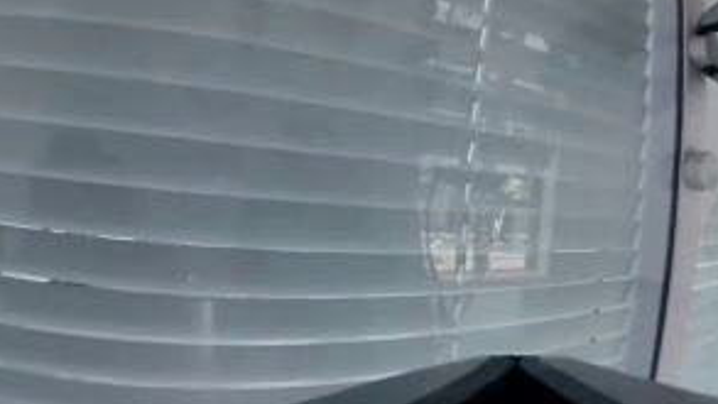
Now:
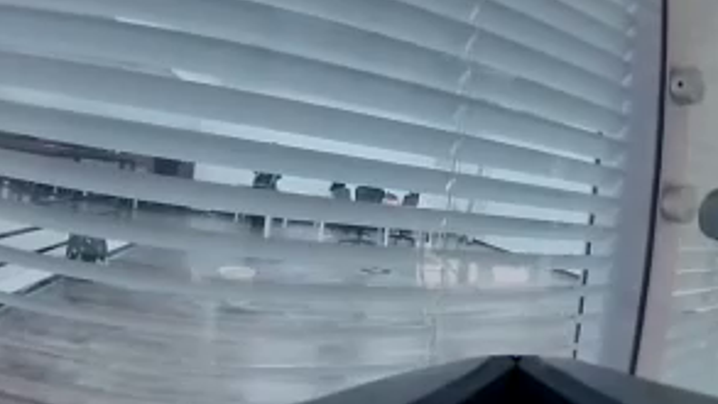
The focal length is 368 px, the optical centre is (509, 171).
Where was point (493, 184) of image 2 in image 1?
[513, 181]
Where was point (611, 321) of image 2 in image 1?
[635, 316]
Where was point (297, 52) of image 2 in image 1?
[298, 48]
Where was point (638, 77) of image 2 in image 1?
[655, 60]
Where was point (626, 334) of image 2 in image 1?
[650, 328]
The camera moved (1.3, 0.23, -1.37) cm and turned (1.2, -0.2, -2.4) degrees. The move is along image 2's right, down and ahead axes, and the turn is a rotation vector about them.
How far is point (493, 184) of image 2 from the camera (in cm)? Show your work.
Same point in image 1: (513, 181)
Lens distortion: small
Without the rotation = (513, 181) rotated by (-1.2, 0.2, 2.4) degrees = (514, 189)
Disparity in x = 514 − 493 = 21 px
Pixels from centre = 514 − 509 = 5 px
Depth = (focal length × move right − pixels from centre × move ahead) / disparity = (368 × 1.3 − 5 × (-1.37)) / 21 = (478.4 − (-6.85)) / 21 = 485.25 / 21 = 23.1 cm
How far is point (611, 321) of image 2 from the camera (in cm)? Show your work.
Same point in image 1: (635, 316)
Lens distortion: too large to triangulate
Depth ≈ 29.2 cm
